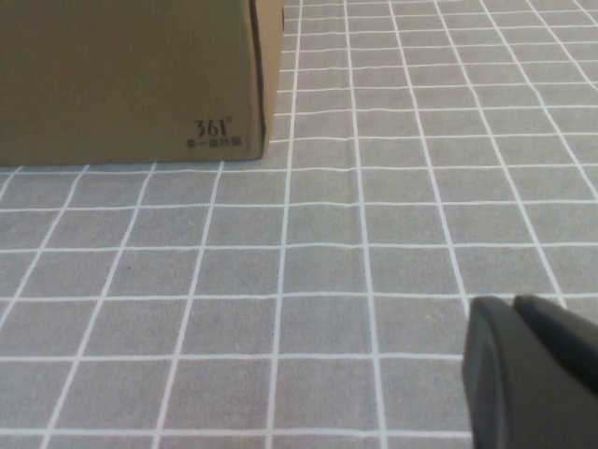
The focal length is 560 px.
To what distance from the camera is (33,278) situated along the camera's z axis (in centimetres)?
31.8

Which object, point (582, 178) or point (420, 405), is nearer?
point (420, 405)

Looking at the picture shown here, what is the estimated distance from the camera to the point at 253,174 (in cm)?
38.5

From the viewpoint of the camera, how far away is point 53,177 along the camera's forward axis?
1.289ft

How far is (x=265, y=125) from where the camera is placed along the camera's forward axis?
39.9 cm

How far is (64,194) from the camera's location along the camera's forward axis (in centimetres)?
37.8

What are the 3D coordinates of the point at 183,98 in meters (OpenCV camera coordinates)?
(-0.072, -0.089, 0.379)

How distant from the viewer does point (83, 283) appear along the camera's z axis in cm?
31.3

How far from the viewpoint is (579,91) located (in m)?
0.45

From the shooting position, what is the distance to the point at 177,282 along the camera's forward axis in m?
0.31

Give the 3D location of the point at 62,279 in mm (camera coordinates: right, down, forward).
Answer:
(-128, 27, 317)

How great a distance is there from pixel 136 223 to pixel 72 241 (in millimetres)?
39

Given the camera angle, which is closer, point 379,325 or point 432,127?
point 379,325

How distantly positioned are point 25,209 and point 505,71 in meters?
0.39

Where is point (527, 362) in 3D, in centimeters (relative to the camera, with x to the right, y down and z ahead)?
(3.5, 2.0, 8.4)

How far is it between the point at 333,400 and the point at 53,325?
0.15m

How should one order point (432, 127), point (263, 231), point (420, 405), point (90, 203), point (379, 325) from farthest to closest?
point (432, 127), point (90, 203), point (263, 231), point (379, 325), point (420, 405)

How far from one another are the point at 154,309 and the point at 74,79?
0.17 m

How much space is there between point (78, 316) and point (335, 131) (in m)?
0.23

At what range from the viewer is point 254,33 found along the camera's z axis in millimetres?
353

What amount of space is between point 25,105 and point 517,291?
331 millimetres

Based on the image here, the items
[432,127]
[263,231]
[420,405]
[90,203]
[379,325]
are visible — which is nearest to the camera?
[420,405]
